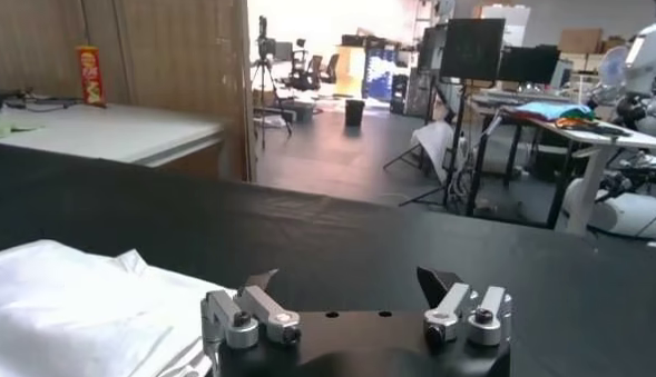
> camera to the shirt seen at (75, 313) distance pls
About 0.31 m
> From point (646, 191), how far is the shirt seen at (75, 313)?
About 3.24 m
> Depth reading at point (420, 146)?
About 3.62 m
